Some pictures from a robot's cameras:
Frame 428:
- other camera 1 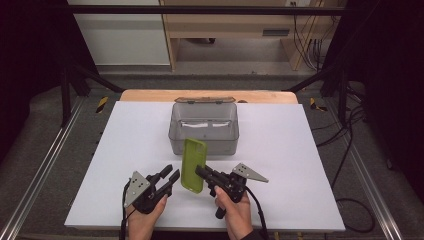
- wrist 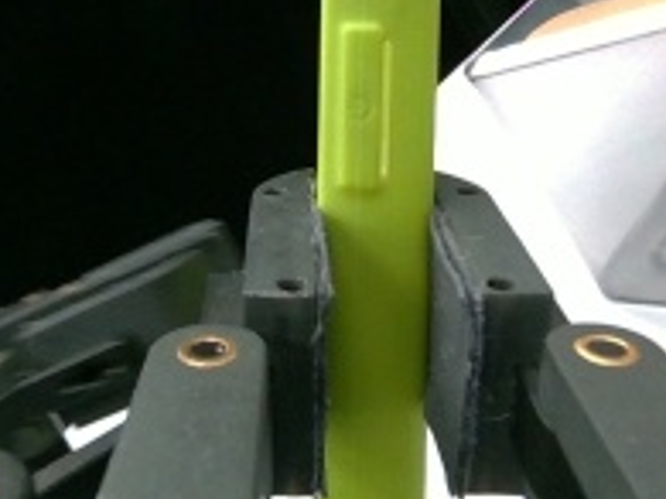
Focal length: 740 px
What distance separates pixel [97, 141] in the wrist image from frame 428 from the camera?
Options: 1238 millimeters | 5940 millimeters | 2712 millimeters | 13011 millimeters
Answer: 1238 millimeters
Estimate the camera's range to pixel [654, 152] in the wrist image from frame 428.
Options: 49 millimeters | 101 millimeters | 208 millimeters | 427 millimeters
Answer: 208 millimeters
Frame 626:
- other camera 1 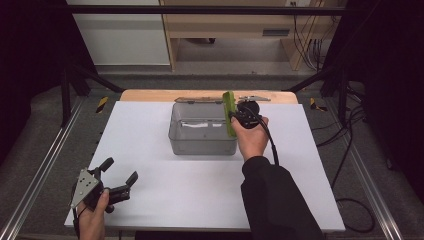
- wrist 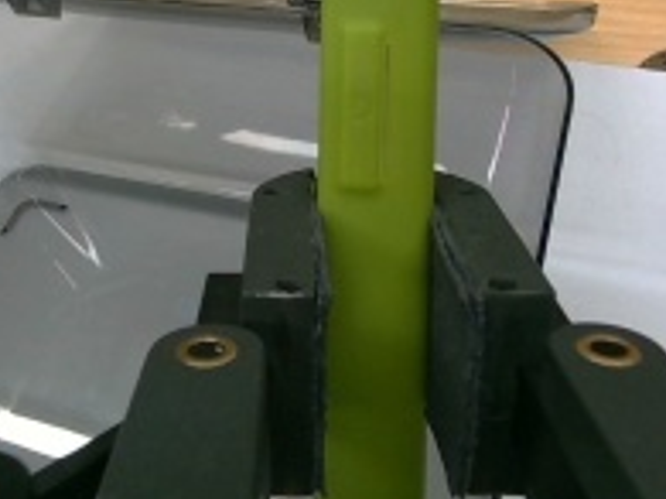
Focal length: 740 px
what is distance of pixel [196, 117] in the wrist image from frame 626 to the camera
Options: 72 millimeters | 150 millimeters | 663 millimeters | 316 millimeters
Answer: 316 millimeters
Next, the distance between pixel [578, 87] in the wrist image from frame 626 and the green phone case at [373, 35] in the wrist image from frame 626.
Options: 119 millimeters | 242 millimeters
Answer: 242 millimeters
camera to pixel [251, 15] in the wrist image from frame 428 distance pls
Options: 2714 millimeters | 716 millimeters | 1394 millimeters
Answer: 1394 millimeters
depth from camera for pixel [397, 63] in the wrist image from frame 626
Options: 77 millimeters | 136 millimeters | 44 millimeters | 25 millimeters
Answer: 77 millimeters
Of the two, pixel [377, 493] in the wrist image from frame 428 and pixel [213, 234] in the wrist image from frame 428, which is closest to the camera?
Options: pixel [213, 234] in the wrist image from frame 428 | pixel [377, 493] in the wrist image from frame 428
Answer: pixel [377, 493] in the wrist image from frame 428
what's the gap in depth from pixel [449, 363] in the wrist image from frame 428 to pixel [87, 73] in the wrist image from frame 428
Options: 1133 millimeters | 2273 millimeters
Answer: 1133 millimeters
